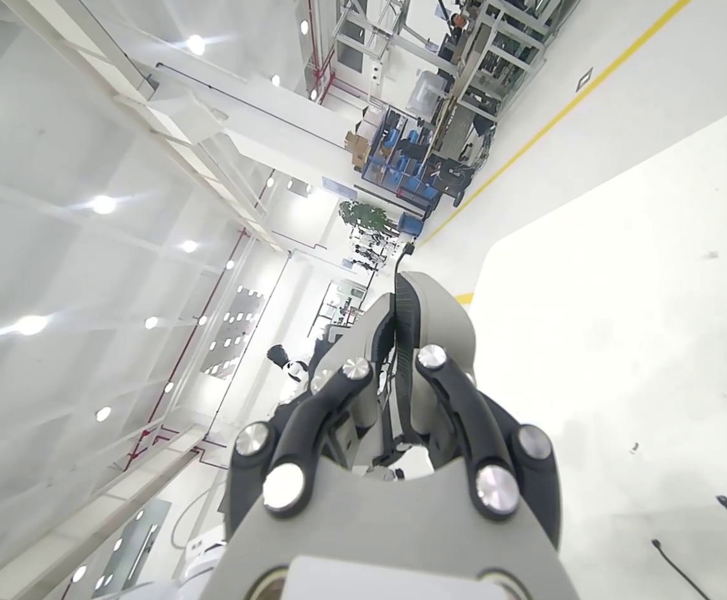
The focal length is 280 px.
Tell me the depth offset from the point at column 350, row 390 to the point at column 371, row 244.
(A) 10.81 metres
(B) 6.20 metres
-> B
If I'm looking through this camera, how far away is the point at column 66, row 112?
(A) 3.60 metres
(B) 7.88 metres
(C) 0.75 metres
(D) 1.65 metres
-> A
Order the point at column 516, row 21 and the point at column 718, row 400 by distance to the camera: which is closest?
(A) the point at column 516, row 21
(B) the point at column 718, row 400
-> B
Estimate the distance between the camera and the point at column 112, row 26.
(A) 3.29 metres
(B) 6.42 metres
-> A
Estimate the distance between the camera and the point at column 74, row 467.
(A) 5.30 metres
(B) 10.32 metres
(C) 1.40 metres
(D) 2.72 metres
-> A
